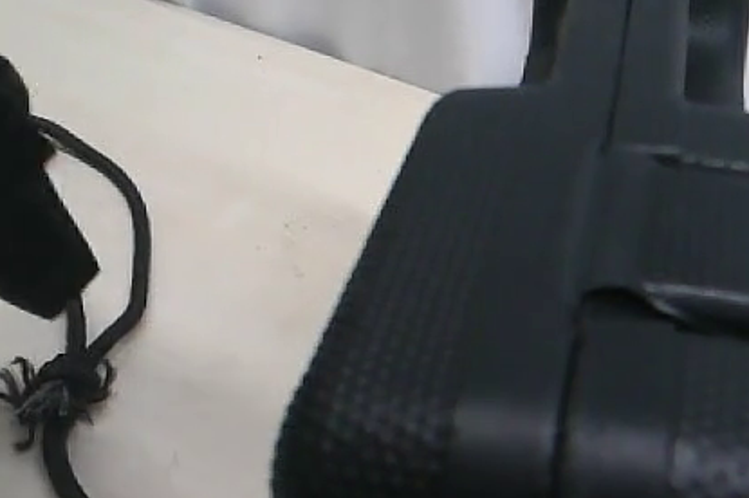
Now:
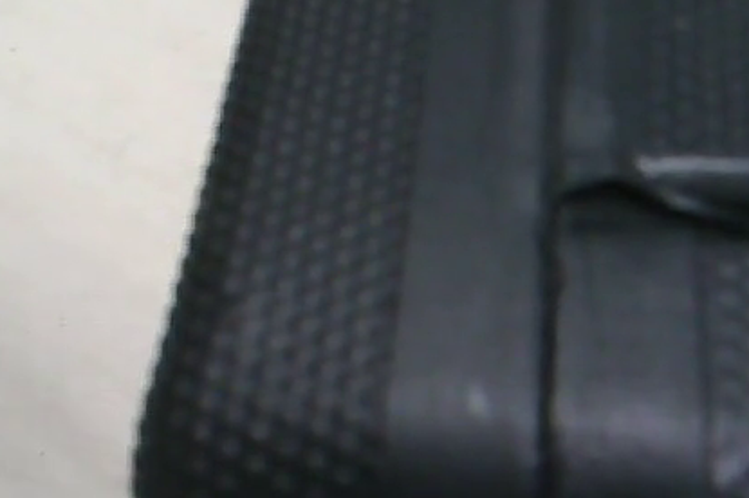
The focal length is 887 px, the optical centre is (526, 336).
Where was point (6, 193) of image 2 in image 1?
out of view
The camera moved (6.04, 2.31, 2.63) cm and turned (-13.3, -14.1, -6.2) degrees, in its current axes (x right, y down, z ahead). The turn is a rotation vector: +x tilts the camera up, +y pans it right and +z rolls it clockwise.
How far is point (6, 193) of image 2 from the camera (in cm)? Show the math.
Same point in image 1: out of view, so can't triangulate
Estimated depth ~ 31.8 cm
